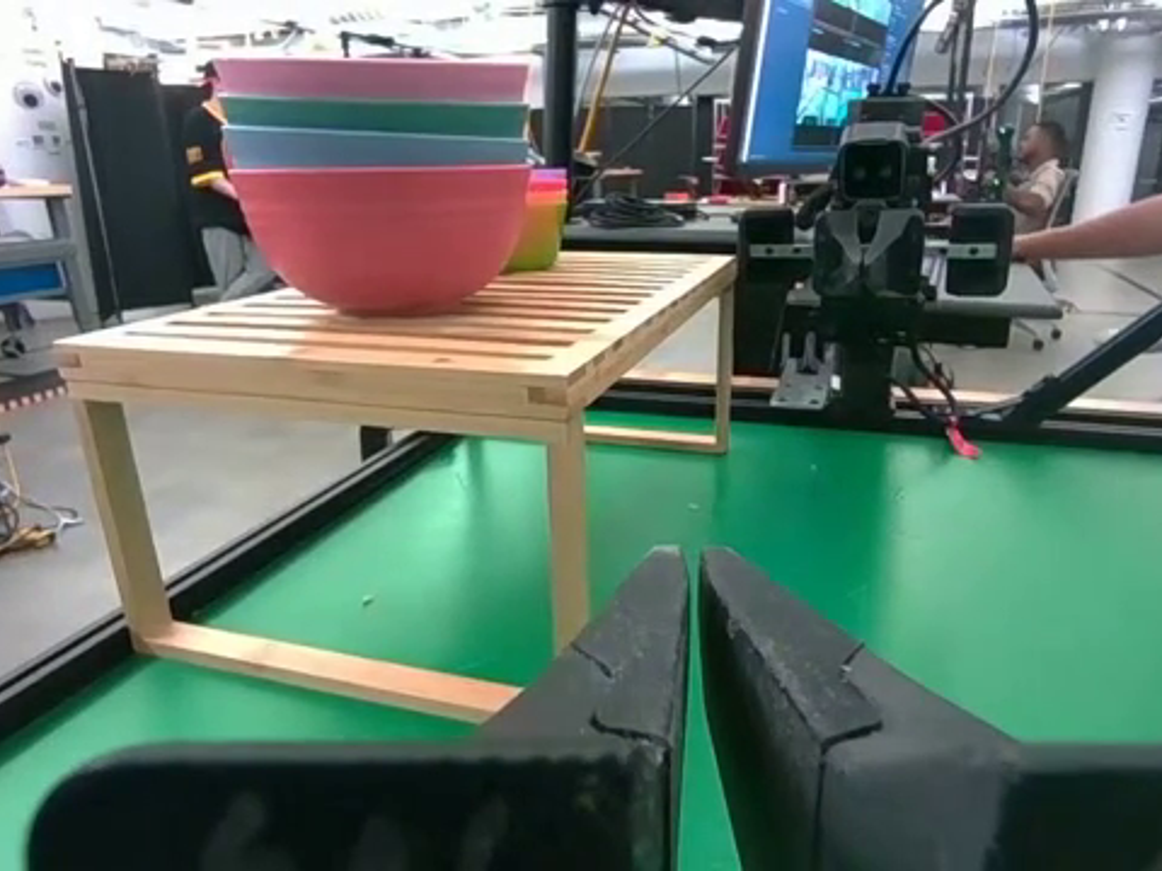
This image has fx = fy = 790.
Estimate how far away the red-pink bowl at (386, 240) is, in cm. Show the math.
Actual size ≈ 12.2 cm
Edges: (258, 243), (517, 238)
Apparent size = √((517 − 258)² + (243 − 238)²) = 259 px
Depth = focal length × actual size ÷ apparent size = 790 × 12.2 ÷ 259 = 37.2 cm
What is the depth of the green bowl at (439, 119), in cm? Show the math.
Actual size ≈ 13.0 cm
Edges: (225, 112), (523, 121)
Apparent size = √((523 − 225)² + (121 − 112)²) = 298 px
Depth = focal length × actual size ÷ apparent size = 790 × 13.0 ÷ 298 = 34.5 cm
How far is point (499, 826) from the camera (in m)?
0.036
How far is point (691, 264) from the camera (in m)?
0.596
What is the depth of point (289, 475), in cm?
287.2
